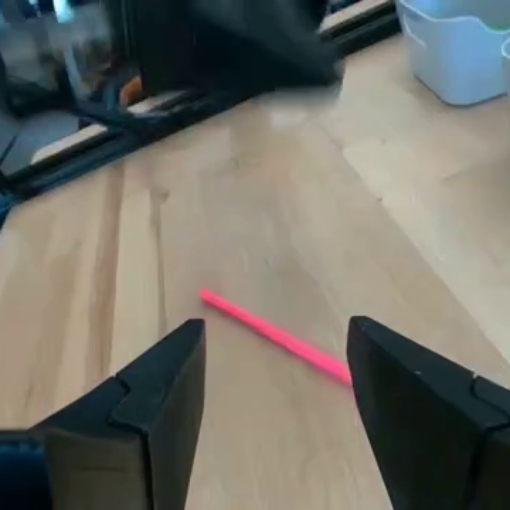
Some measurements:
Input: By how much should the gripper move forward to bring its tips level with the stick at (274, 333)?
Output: 16.9 cm.
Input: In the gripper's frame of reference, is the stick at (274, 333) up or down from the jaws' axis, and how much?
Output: Down: 9.7 cm.
